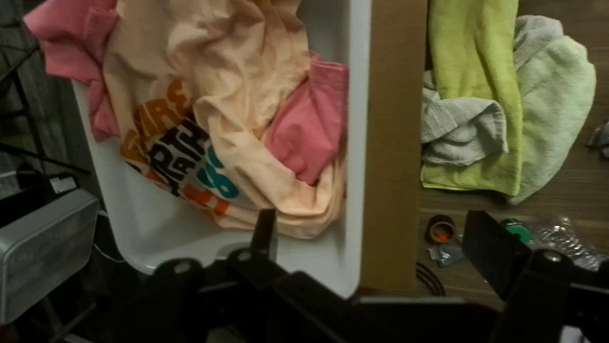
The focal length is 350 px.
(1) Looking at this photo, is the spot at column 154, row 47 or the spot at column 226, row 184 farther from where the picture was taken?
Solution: spot at column 226, row 184
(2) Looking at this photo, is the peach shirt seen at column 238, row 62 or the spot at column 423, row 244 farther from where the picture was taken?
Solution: spot at column 423, row 244
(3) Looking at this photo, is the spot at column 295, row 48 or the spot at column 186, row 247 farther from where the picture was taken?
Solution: spot at column 186, row 247
